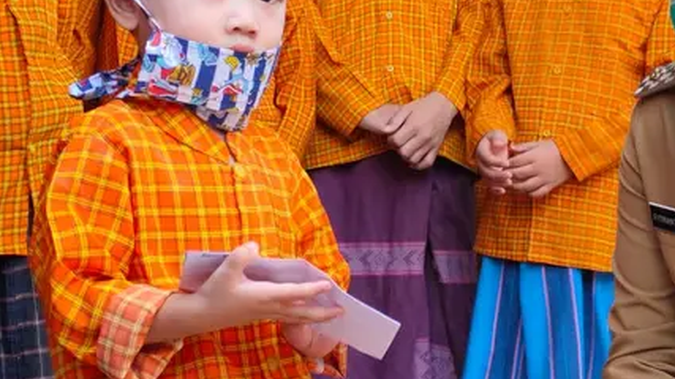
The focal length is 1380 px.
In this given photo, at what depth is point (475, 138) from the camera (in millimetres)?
3345

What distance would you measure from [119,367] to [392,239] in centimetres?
170

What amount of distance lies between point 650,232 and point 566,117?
1.30 metres

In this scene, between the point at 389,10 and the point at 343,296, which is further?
the point at 389,10

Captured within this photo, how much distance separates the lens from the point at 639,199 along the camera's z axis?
6.66ft

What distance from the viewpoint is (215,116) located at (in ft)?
6.42

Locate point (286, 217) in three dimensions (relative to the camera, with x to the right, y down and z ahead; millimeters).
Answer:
(-73, 40, 2028)

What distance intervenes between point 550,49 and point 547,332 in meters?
0.69

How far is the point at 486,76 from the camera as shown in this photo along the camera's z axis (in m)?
3.47

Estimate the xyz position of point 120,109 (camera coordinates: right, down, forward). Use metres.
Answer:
(-0.30, -0.11, 1.93)

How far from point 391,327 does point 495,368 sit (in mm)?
1610

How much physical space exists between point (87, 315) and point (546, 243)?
1.71 m

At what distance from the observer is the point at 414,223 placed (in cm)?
340

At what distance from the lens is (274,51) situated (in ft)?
6.46

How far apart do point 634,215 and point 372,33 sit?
4.78ft

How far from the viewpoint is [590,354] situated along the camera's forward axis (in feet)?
10.9

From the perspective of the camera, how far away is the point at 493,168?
321cm

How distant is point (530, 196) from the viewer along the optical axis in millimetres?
3268

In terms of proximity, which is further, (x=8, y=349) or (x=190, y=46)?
(x=8, y=349)

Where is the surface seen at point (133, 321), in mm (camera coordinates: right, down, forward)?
(-254, 164, 1750)
